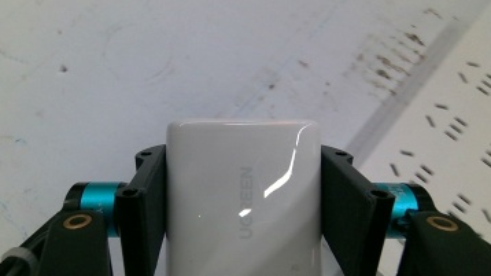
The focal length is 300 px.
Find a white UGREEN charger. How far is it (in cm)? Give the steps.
Location: (244, 164)
Edge pixels: (168, 204), (320, 204)
Size in pixels = 320 - 168 = 152 px
True size ≈ 4.8 cm
Distance from the camera = focal length · true size / size in pixels = 300 · 4.8 / 152 = 9.5 cm
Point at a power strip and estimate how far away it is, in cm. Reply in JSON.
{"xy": [439, 151], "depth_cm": 17.5}
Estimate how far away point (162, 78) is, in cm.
21.4
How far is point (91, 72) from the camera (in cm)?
21.3
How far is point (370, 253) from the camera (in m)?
0.075
